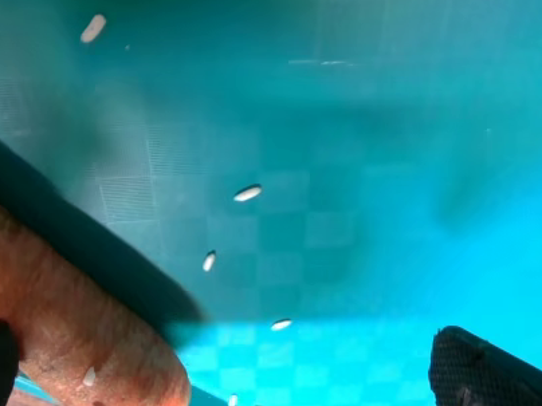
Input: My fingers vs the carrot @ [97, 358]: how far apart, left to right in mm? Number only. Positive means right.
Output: -30
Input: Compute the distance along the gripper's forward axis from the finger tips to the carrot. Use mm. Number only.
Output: 5
